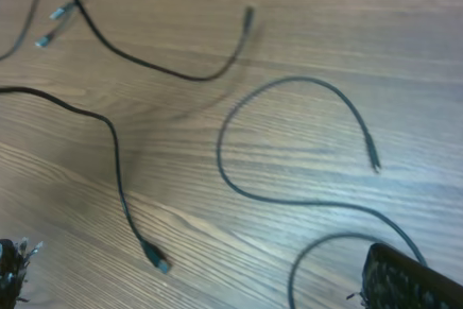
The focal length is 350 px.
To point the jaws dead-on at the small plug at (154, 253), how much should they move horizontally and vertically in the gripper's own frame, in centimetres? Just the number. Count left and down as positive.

[+5.4, +23.2]

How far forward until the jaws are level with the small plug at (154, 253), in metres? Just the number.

0.245

